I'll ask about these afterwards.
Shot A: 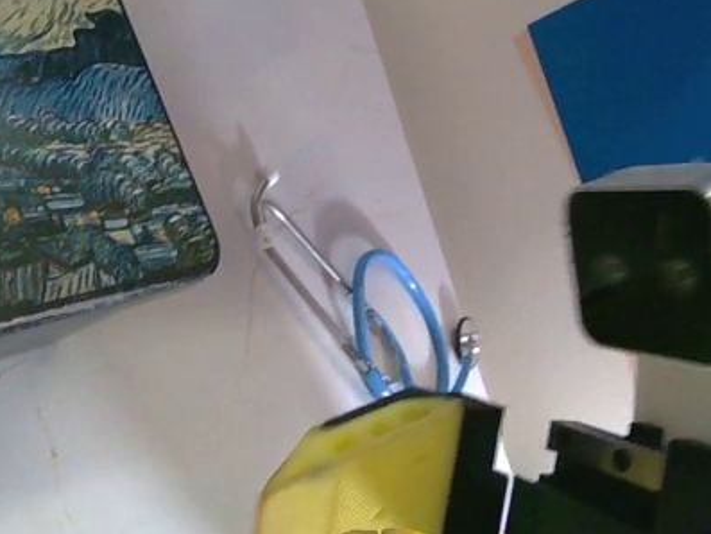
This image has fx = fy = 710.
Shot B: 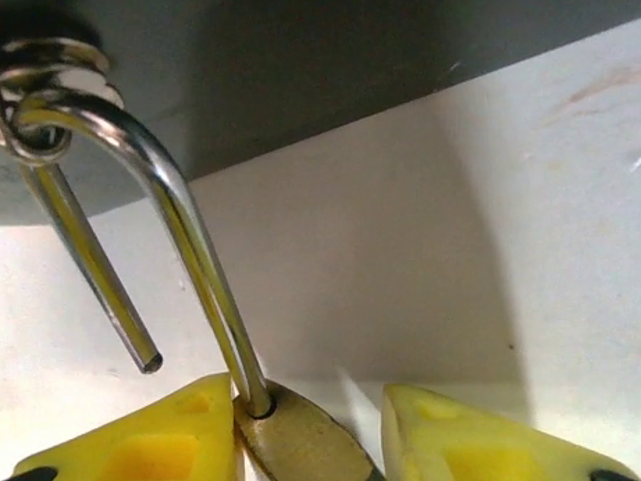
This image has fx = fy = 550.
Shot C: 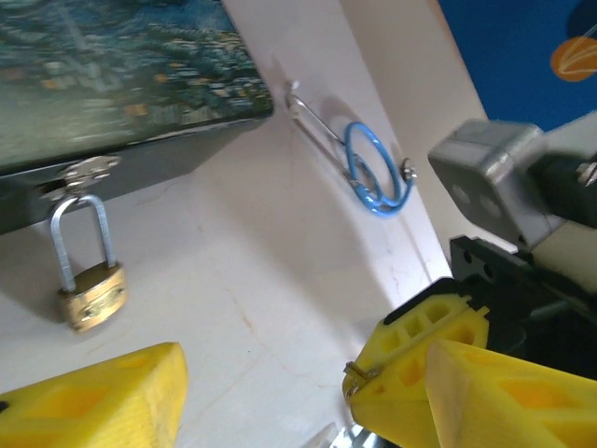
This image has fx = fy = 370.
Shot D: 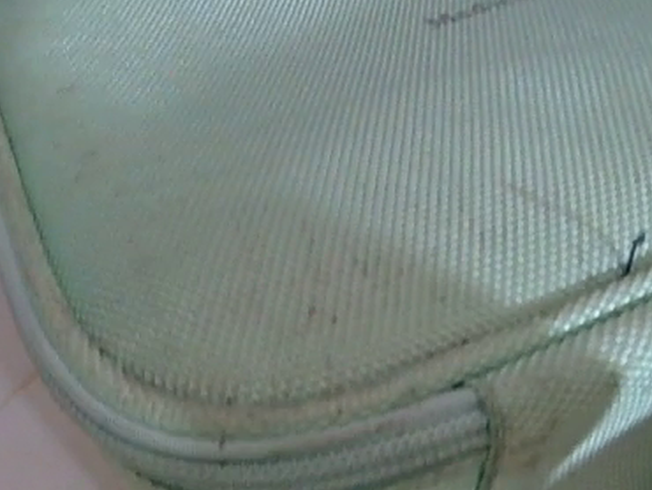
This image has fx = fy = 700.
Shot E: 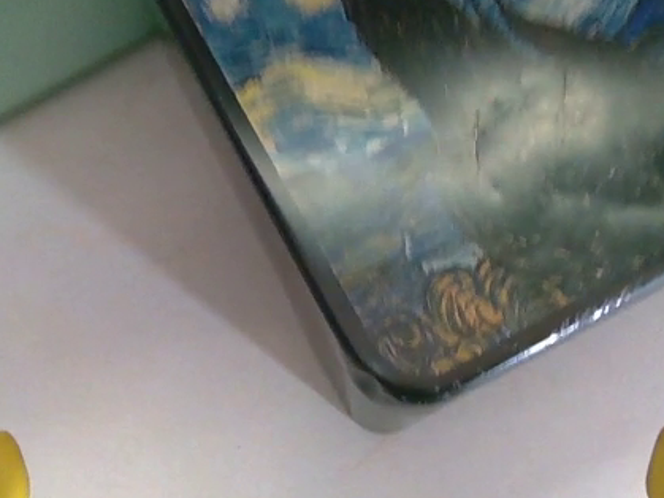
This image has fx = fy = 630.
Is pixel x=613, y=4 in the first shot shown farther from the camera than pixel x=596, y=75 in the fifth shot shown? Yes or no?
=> Yes
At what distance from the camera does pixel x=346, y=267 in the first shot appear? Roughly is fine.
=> 20 inches
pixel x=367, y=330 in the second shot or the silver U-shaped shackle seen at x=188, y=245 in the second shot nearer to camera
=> The silver U-shaped shackle seen at x=188, y=245 in the second shot
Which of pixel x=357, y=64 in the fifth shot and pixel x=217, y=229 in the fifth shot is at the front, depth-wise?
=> Pixel x=357, y=64 in the fifth shot
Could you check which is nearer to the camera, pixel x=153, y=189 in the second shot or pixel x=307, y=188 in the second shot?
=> Pixel x=153, y=189 in the second shot
